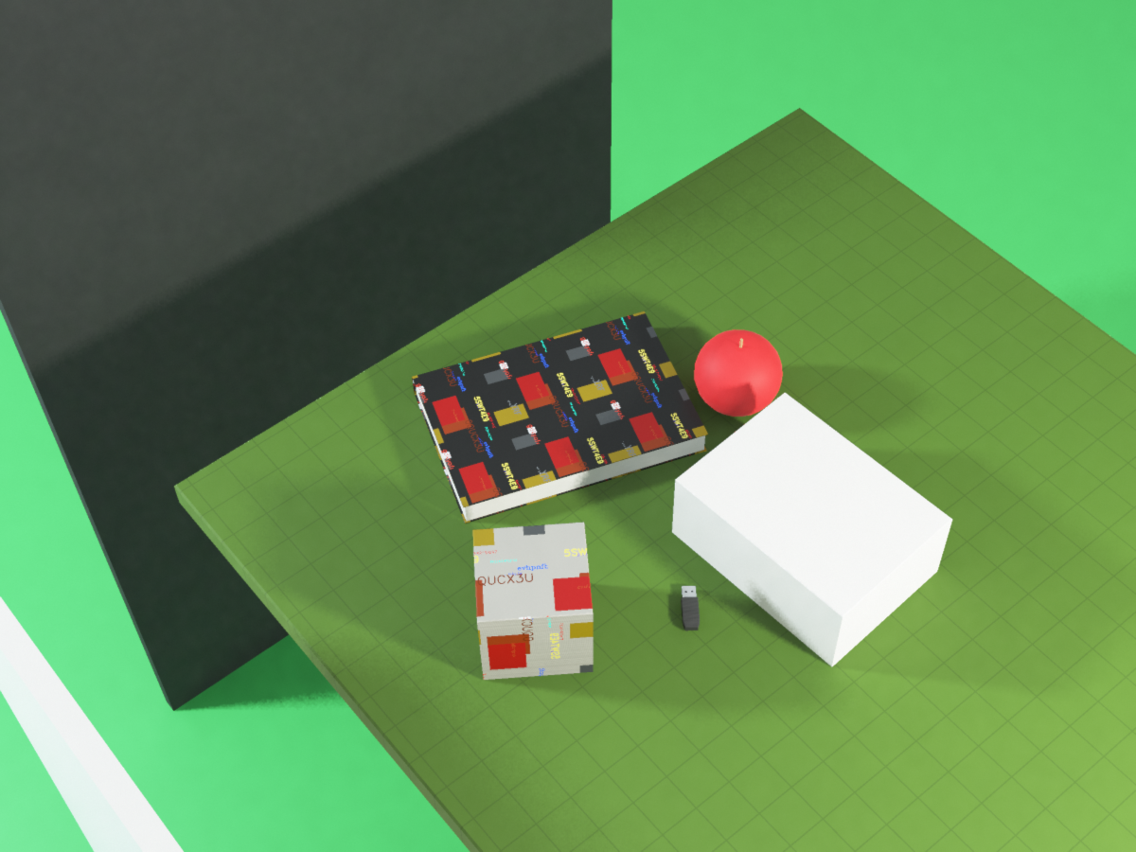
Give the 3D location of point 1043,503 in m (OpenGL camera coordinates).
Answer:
(0.424, -0.069, -1.494)

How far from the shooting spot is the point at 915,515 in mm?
1390

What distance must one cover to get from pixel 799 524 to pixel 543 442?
25.6 cm

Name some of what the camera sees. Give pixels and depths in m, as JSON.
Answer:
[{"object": "plug", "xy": [689, 608], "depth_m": 1.424}]

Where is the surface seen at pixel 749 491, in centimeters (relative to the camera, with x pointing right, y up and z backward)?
(15.2, -5.5, -140.8)

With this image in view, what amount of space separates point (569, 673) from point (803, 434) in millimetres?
288

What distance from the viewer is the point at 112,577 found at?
2515mm

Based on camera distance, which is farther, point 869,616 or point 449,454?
point 449,454

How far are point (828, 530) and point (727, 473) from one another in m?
0.099

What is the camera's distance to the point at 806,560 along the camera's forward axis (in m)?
1.365

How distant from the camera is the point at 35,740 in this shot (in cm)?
152.7

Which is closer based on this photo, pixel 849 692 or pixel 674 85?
pixel 849 692

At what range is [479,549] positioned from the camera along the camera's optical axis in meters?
1.360

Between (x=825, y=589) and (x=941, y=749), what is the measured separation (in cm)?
15.9

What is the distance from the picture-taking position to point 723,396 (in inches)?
59.58

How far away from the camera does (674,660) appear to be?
140.2cm

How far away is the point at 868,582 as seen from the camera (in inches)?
53.19

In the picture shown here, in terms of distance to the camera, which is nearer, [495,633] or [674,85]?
[495,633]
